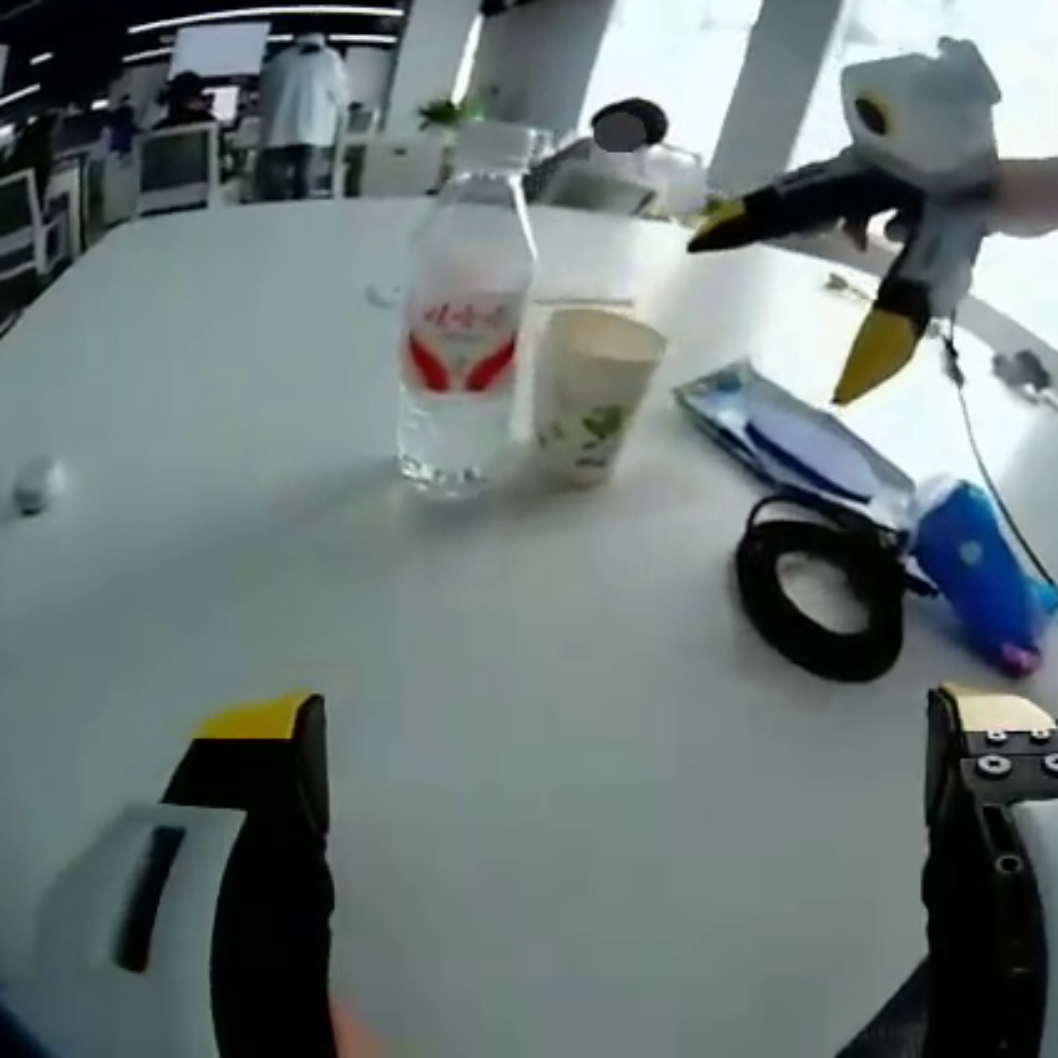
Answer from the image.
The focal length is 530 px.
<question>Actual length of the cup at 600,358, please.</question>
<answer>around 10 centimetres</answer>
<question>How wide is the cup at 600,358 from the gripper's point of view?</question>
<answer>around 6 centimetres</answer>
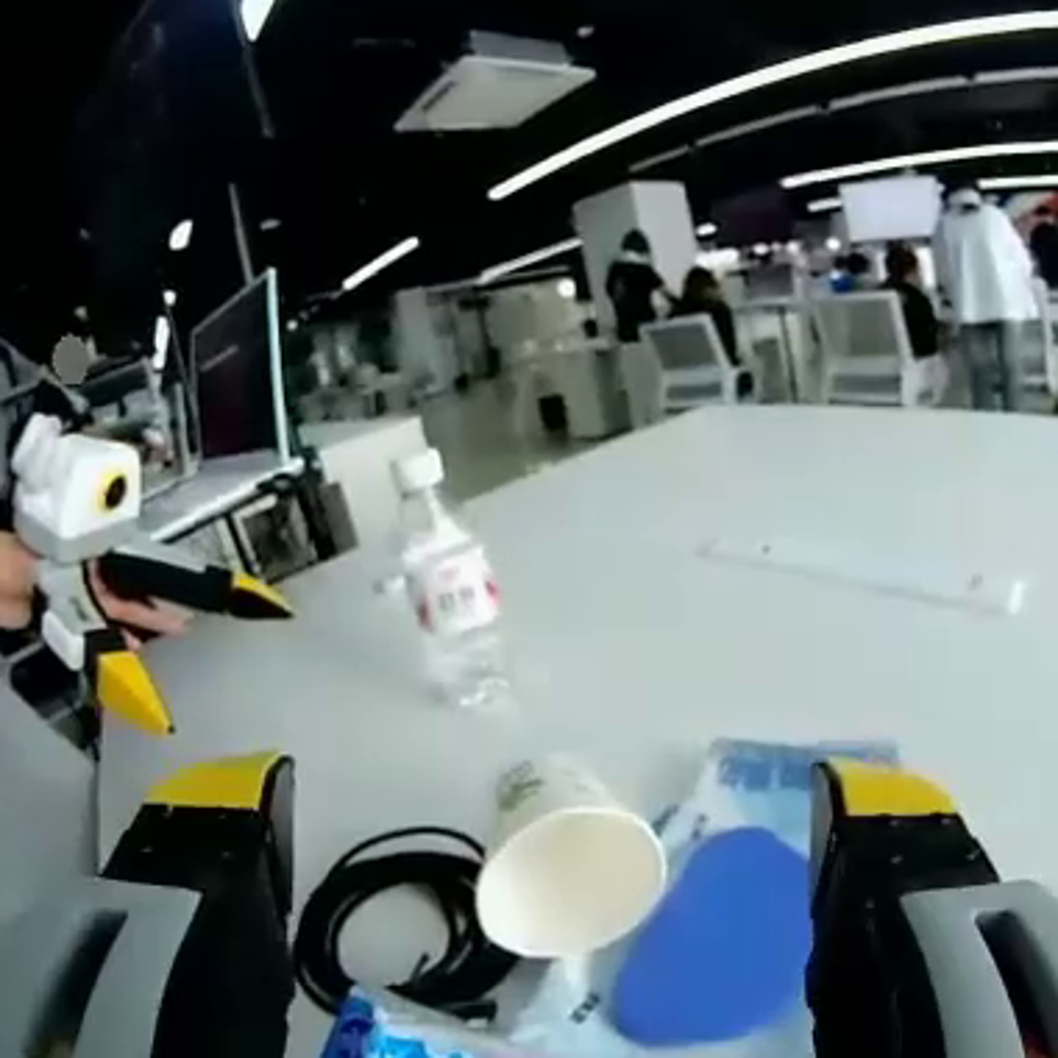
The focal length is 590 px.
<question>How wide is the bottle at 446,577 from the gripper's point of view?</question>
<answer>around 5 centimetres</answer>
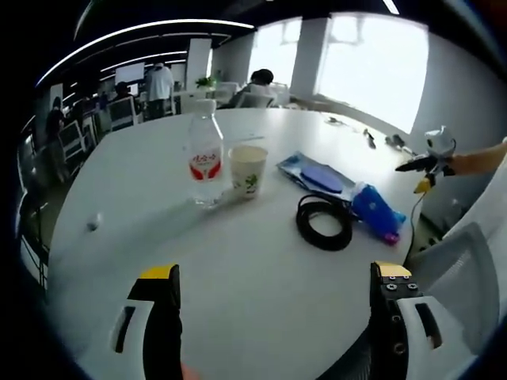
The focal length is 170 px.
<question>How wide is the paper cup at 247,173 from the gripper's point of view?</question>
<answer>around 6 centimetres</answer>
